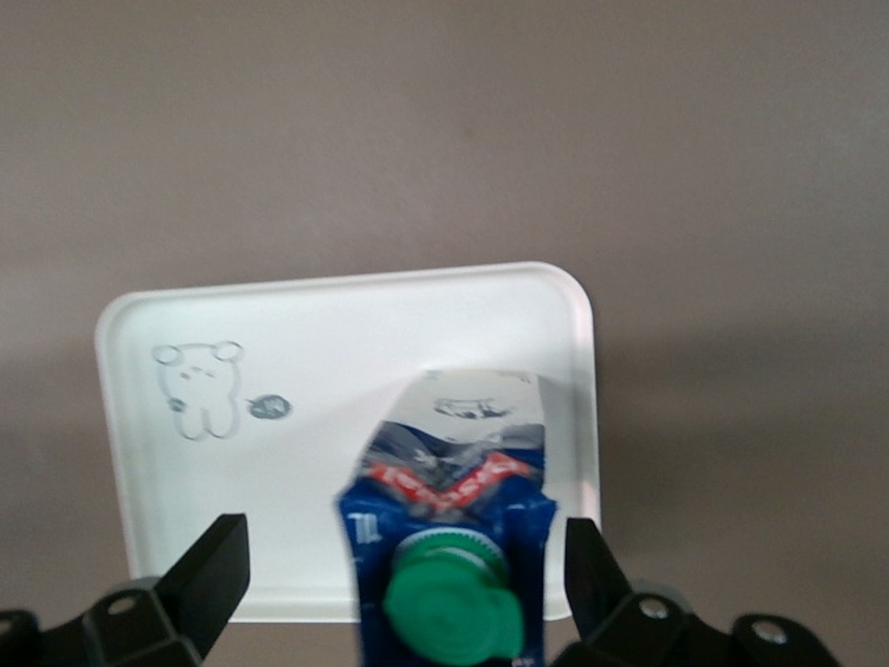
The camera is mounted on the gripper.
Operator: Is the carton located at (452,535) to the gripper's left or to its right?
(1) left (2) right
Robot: 2
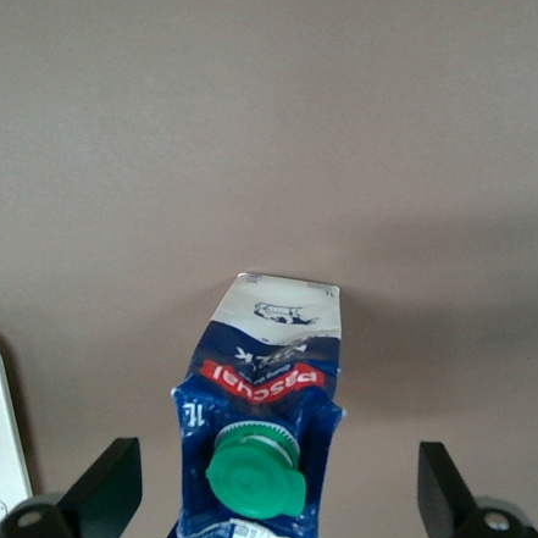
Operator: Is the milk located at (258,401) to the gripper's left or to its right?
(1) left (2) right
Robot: 1
